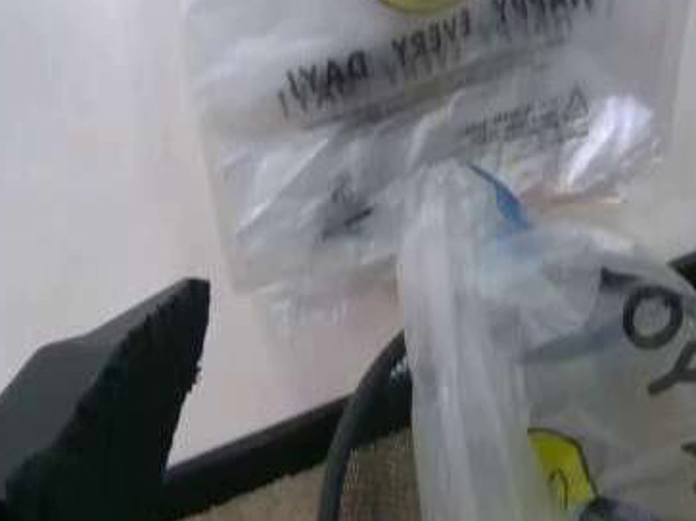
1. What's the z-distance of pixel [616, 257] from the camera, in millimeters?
321 mm or so.
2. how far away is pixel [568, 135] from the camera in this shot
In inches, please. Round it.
Roughly 18 in.
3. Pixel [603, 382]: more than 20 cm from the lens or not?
yes
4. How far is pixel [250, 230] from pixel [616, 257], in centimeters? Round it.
approx 22 cm
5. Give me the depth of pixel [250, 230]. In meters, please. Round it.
Its depth is about 0.39 m.
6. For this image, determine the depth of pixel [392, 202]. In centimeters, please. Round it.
Looks like 43 cm.
